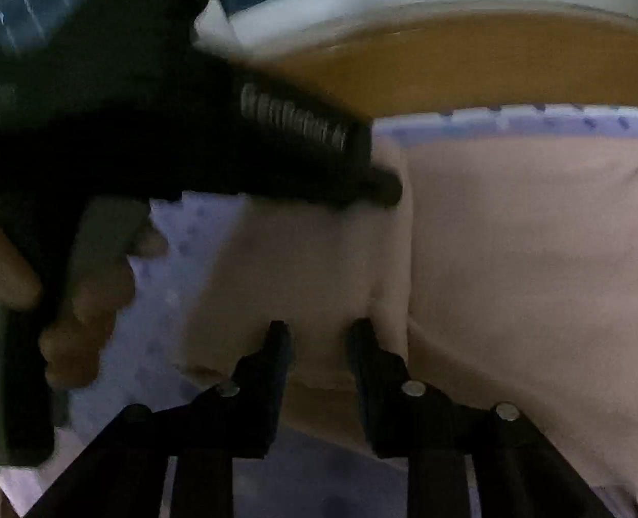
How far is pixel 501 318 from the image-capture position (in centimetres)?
11.4

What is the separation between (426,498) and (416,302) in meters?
0.097

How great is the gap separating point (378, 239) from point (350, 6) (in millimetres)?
205

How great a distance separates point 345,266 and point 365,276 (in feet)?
0.039

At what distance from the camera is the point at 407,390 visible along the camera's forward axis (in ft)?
0.250

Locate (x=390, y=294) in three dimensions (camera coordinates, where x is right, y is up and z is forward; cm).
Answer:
(3.1, -1.5, 13.5)

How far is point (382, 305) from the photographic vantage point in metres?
0.133

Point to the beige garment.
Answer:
(541, 264)

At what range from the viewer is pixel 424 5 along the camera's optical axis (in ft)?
0.587

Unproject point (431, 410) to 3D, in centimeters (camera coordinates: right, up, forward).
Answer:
(2.8, -3.8, 6.9)

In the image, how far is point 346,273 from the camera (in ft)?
0.484

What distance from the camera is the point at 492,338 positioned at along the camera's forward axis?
11.1 cm

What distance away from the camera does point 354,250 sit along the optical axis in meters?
0.152

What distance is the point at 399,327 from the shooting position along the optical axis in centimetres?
12.6
